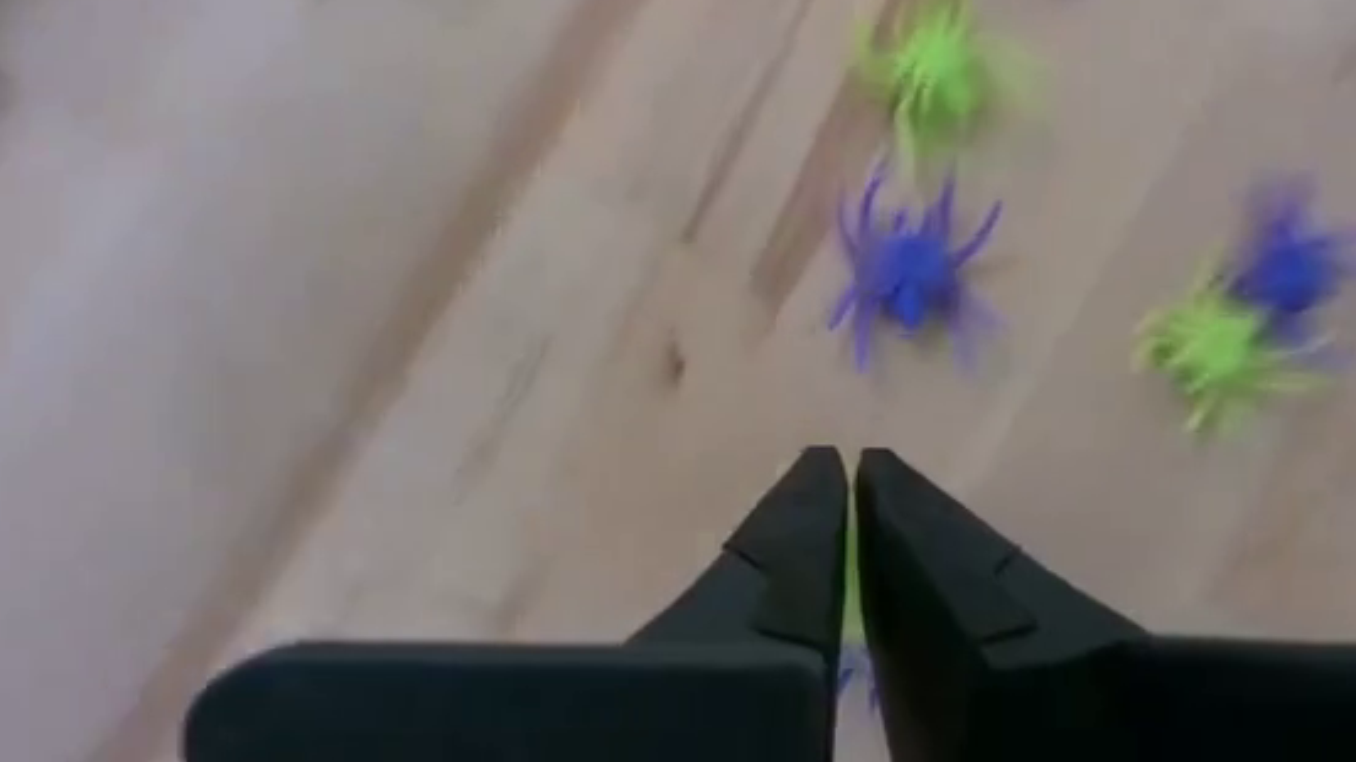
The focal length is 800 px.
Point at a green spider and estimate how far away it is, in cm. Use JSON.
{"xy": [1204, 345], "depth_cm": 14.0}
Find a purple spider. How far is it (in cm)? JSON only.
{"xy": [905, 291], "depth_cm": 13.1}
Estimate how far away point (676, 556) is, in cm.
12.7
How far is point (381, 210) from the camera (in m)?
0.119
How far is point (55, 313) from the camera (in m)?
0.112
